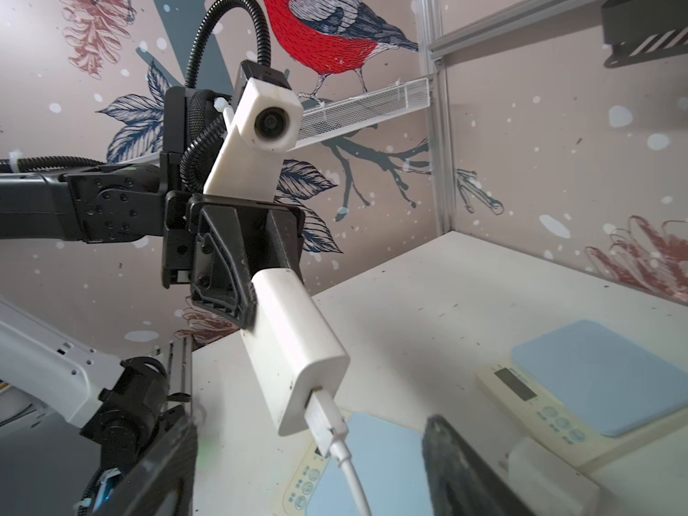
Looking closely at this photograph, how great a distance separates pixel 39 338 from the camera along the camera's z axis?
0.964ft

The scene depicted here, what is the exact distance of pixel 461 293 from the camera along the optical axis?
0.621 m

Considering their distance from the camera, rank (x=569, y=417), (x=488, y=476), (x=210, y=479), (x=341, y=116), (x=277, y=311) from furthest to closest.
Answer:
(x=341, y=116), (x=210, y=479), (x=569, y=417), (x=277, y=311), (x=488, y=476)

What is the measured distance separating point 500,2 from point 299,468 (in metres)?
0.805

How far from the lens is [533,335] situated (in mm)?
498

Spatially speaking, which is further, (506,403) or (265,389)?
(506,403)

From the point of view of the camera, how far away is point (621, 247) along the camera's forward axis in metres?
0.586

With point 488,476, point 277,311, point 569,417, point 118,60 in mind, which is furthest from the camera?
point 118,60

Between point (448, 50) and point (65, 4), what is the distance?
74.6cm

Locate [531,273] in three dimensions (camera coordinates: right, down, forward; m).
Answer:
(0.350, 0.027, 0.631)

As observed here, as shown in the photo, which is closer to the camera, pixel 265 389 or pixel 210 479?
pixel 265 389

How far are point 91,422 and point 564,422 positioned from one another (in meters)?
0.515

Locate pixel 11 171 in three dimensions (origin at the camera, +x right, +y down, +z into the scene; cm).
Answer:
(-28.7, -6.9, 23.3)

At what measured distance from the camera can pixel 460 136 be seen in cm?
79.7

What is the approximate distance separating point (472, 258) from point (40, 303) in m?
0.897

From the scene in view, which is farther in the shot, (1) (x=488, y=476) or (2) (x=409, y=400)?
(2) (x=409, y=400)

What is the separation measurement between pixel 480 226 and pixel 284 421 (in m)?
0.807

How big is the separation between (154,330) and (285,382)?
0.669 metres

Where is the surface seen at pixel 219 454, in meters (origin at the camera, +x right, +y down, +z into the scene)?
(-0.176, 0.256, 0.414)

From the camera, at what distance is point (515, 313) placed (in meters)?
0.544

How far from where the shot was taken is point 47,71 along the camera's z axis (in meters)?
0.471

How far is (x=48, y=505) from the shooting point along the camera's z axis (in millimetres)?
386

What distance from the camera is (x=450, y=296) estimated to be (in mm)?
620
